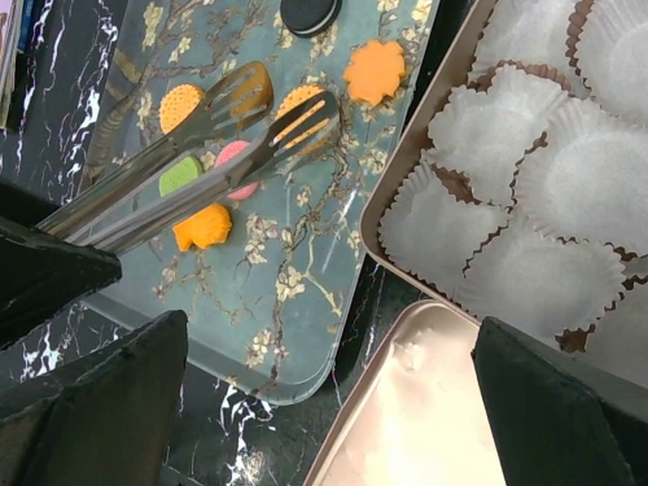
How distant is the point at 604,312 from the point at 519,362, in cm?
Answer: 15.0 centimetres
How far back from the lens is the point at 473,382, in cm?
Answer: 28.8 centimetres
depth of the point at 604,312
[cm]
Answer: 23.4 centimetres
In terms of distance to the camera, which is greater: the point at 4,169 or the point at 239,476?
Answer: the point at 4,169
